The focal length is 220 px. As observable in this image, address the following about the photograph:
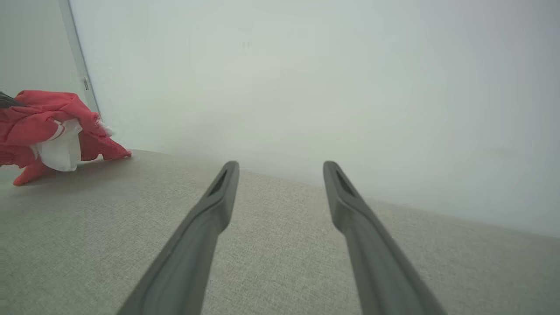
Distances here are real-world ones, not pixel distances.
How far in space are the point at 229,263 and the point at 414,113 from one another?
0.422 m

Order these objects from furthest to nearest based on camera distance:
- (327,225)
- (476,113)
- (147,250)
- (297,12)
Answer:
1. (297,12)
2. (476,113)
3. (327,225)
4. (147,250)

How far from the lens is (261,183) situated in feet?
1.278

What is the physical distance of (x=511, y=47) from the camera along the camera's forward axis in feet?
1.063

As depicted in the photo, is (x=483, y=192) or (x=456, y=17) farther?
(x=483, y=192)

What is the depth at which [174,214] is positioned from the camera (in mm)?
292

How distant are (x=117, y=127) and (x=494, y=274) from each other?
1.103 metres

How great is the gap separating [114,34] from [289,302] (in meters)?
0.899

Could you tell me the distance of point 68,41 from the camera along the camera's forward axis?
0.705m

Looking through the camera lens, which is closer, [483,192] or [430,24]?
[430,24]

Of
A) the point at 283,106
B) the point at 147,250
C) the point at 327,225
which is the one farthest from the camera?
the point at 283,106

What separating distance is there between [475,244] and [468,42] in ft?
1.070

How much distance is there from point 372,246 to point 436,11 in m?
0.461

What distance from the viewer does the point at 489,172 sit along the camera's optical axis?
396mm

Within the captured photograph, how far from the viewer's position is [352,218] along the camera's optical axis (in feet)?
0.249

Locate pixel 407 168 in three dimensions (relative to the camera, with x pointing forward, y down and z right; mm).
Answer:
(456, 29, 277)

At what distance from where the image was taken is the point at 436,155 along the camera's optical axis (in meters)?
0.425

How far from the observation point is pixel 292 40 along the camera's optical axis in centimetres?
46.1

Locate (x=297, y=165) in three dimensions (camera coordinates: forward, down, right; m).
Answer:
(0.564, 0.027, 0.047)

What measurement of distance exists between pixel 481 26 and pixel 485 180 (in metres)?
0.282

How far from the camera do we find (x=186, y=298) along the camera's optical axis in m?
0.056

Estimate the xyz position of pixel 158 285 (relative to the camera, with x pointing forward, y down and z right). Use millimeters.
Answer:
(55, 35, -32)

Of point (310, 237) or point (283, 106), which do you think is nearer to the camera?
point (310, 237)
